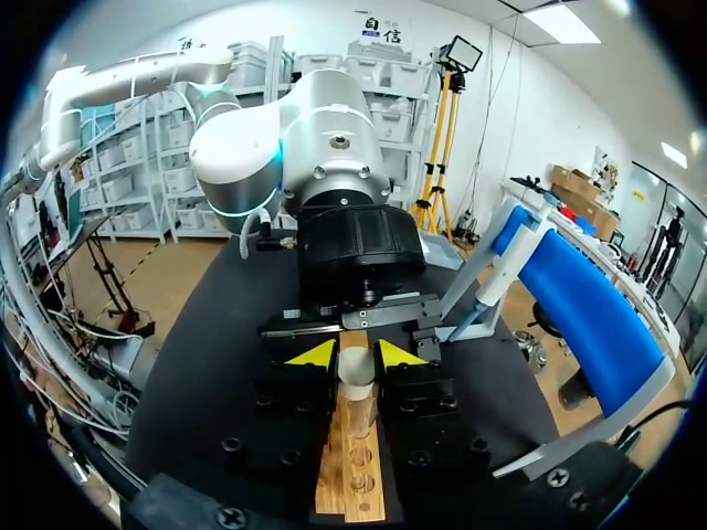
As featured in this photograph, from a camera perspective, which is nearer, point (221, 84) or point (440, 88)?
point (221, 84)

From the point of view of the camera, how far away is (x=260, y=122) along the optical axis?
0.628 ft

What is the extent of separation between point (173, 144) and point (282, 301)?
2128mm

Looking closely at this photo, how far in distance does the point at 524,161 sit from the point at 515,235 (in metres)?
2.91

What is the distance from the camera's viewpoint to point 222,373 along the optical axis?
0.29 metres

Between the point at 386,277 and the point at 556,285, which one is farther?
the point at 556,285

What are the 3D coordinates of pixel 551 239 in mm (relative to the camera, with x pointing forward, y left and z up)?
(184, -207, 20)

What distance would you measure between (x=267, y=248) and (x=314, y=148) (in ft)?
0.29

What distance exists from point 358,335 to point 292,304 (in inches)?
7.80

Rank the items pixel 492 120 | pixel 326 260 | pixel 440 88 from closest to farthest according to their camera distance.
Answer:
pixel 326 260
pixel 440 88
pixel 492 120

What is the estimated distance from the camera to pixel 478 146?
2050 mm

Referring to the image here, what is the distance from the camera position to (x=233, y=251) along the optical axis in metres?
0.57

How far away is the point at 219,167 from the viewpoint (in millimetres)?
180

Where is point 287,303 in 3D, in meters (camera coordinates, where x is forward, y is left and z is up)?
(0.442, 0.139, -0.089)

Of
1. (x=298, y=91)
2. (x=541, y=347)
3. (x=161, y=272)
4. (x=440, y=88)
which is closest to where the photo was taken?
(x=298, y=91)

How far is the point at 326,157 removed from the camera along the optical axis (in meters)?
0.16

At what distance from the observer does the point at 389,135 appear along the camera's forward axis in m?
1.50

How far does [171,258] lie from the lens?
5.496ft

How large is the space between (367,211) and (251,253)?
55.3cm

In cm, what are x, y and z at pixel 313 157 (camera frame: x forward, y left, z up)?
(16.4, 3.4, 7.7)

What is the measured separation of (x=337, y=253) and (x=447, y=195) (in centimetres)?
258.0

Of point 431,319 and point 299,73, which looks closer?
point 431,319

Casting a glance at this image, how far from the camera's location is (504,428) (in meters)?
0.23
